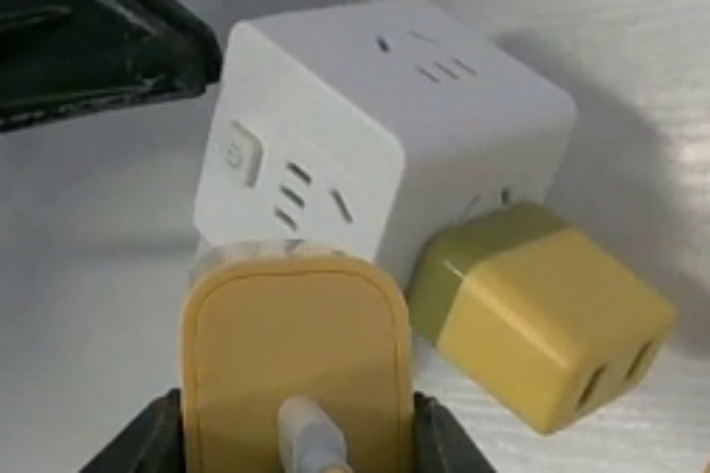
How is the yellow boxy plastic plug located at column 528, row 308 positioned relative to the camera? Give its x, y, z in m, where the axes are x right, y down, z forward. (0.038, 0.004, 0.228)
